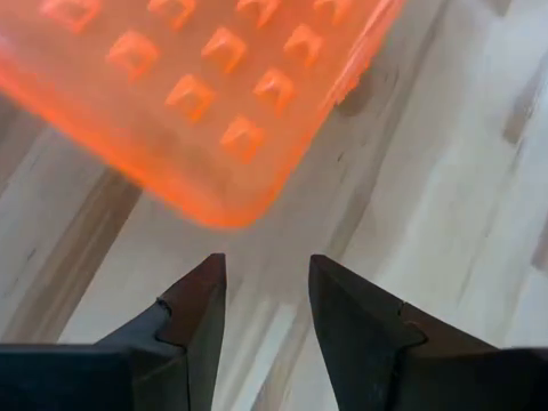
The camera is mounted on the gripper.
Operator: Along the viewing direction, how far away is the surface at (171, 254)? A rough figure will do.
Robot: Its depth is about 15 cm.
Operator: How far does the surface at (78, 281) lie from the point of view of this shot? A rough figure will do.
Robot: 14 cm from the camera.
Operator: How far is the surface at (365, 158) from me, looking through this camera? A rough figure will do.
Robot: The depth is 20 cm.
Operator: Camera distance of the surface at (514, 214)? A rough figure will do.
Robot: The surface at (514, 214) sits about 24 cm away.
